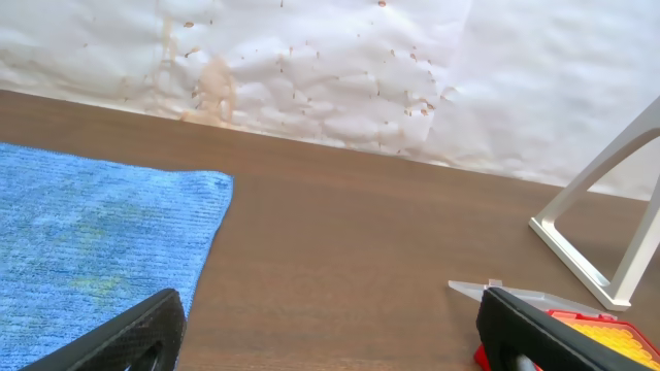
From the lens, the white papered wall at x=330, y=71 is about 22.5 in away.
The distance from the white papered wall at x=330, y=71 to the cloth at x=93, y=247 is 16.9 in.
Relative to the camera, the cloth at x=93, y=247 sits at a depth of 12.1 in.
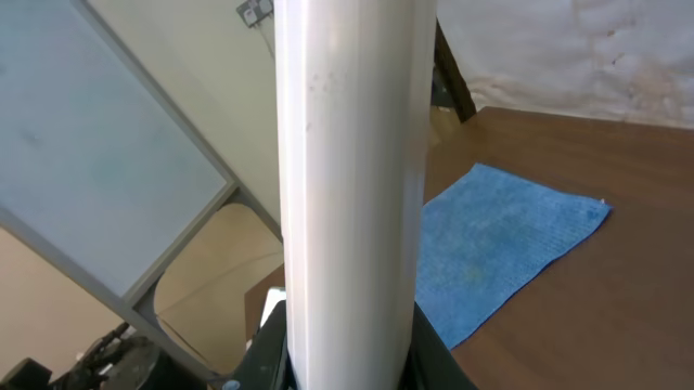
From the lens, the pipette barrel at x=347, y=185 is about 2.5 in away.
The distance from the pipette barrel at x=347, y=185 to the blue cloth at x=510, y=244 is 21.5 in.
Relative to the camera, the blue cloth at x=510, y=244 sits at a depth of 21.3 in.
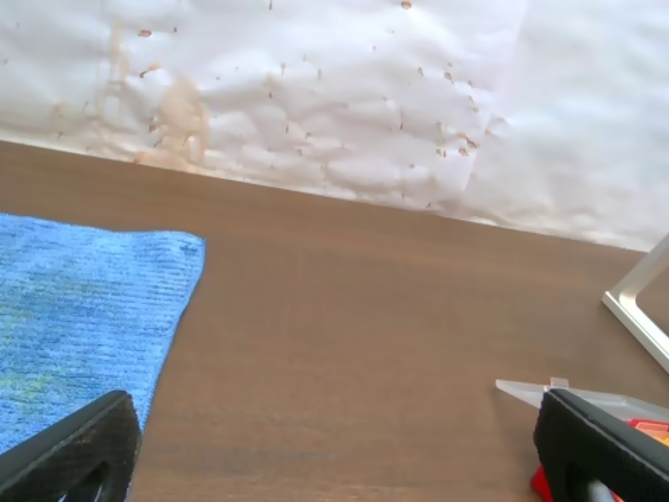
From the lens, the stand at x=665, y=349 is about 17.7 in away.
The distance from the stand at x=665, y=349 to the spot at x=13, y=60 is 30.8 in.
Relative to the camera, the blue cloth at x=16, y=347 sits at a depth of 11.6 in.
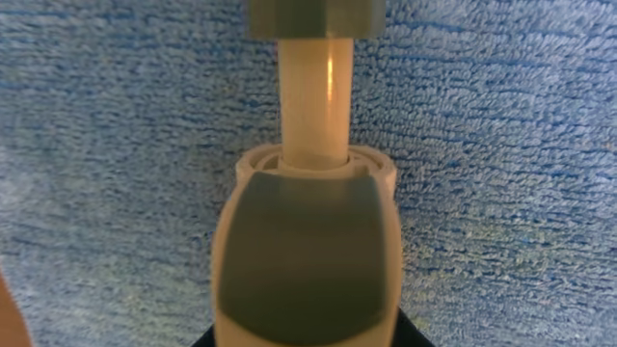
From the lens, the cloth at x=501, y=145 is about 3.5 in away.
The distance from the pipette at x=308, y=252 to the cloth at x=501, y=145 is 2.6 in.
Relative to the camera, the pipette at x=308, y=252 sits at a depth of 2.4 in.
